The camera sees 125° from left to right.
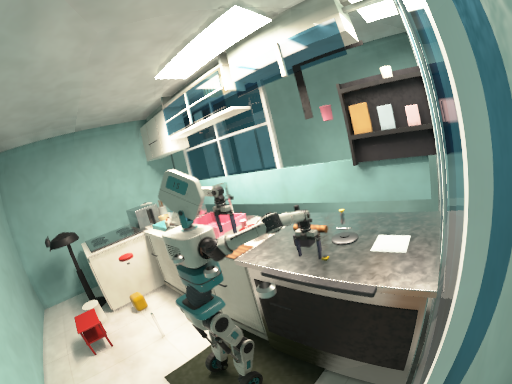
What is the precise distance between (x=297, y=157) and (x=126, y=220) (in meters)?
3.40

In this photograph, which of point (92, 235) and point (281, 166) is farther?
point (92, 235)

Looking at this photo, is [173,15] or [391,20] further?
[391,20]

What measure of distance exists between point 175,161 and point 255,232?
4.32 meters

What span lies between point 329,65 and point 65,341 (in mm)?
5343

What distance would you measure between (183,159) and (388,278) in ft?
15.83

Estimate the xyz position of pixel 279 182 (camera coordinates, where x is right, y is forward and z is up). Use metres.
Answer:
(0.290, 2.896, 0.117)

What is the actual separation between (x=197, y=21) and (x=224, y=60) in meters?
0.80

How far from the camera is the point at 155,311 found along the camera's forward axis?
257.0 cm

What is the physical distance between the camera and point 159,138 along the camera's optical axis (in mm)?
3712

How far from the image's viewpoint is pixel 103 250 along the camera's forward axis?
261.0cm

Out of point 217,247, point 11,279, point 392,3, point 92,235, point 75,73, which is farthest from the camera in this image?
point 92,235

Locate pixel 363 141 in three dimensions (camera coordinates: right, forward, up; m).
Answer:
(1.014, 2.027, 0.476)

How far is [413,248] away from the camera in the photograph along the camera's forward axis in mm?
1091

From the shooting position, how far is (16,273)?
6.597ft

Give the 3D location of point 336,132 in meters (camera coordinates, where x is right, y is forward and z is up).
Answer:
(1.212, 3.326, 0.896)

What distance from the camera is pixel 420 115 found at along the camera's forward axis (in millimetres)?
1594

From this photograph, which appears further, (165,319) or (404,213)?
(165,319)

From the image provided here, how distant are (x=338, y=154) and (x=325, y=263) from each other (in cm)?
252.5

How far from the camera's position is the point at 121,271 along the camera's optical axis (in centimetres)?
278.1

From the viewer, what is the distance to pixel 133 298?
255.9 centimetres

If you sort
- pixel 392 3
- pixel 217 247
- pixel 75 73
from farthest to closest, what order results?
pixel 75 73
pixel 392 3
pixel 217 247

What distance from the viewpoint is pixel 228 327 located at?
120.7 centimetres
